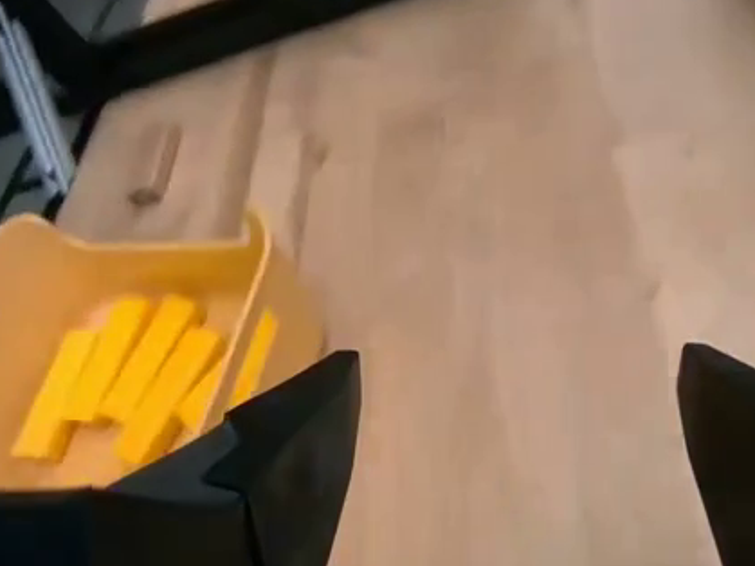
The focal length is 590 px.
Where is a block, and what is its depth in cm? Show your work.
Pixel: (47, 429)
Edge pixels: (33, 459), (93, 332)
Apparent size = sqrt((93 - 33)^2 + (459 - 332)^2) = 140 px
Real size ≈ 7.5 cm
Distance from the camera = focal length * real size / apparent size = 590 * 7.5 / 140 = 31.6 cm
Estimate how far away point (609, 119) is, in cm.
32.9
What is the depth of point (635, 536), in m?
0.216
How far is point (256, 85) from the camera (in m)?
0.469
